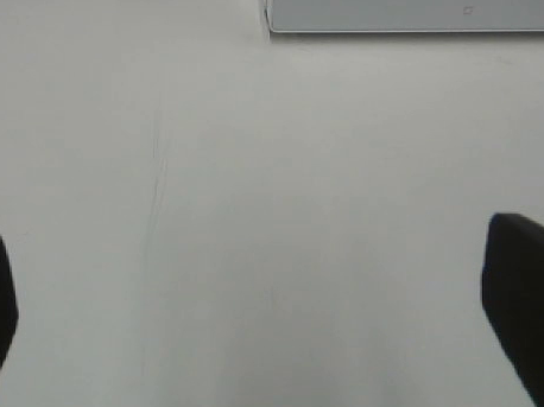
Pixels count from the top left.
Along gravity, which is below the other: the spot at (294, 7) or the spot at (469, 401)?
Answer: The spot at (469, 401)
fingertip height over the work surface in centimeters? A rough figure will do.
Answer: 24cm
